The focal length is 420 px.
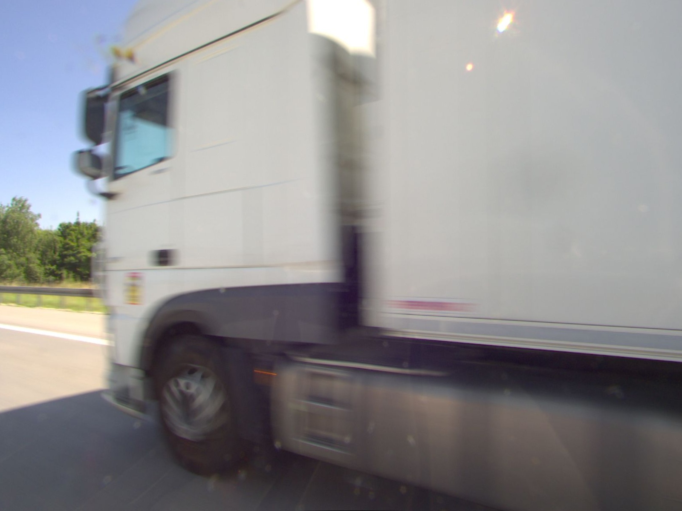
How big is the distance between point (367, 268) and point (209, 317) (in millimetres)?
1281

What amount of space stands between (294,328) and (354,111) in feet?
4.03

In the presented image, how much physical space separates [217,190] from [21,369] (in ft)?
18.3

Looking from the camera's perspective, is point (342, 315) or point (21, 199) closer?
point (342, 315)

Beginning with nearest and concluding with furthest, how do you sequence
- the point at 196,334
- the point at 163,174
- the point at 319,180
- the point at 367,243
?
the point at 367,243 < the point at 319,180 < the point at 196,334 < the point at 163,174

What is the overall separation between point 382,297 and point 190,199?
5.59 feet

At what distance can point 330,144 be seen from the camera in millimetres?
2393

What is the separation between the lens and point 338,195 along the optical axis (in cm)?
235

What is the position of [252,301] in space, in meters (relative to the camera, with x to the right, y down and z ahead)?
(-0.56, 0.28, 2.66)

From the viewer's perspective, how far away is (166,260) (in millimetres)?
3091

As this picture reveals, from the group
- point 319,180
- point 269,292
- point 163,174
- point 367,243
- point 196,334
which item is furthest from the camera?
point 163,174

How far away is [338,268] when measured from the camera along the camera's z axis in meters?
2.33

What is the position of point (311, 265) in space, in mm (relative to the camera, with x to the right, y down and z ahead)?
(-170, 54, 2434)

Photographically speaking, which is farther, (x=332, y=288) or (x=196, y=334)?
(x=196, y=334)

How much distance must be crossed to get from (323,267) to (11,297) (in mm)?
25198

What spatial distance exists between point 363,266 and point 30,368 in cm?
647

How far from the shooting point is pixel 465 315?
1.91m

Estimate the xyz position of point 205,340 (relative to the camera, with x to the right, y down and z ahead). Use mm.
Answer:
(-927, 559, 2887)

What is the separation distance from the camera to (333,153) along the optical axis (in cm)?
238

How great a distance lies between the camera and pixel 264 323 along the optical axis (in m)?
2.53

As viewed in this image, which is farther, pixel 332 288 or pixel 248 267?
pixel 248 267

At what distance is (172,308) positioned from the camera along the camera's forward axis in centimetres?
316

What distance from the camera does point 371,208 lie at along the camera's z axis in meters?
2.24
